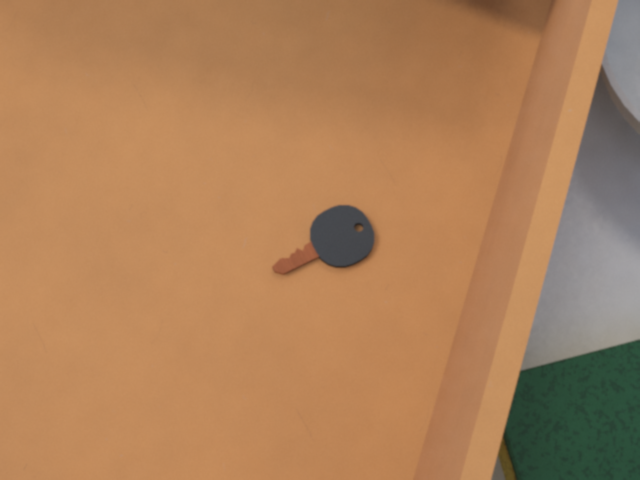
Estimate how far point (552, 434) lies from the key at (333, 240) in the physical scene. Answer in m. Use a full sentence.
Between the key at (333, 240) and point (552, 434), the distance is 0.122 m.
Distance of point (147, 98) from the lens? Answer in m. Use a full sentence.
Point (147, 98) lies at roughly 0.458 m from the camera.
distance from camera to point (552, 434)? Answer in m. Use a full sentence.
Relative to the camera, point (552, 434) sits at a depth of 0.388 m.
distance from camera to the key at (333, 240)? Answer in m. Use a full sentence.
The distance between the lens and the key at (333, 240) is 0.434 m.
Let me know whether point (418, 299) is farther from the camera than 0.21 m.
Yes
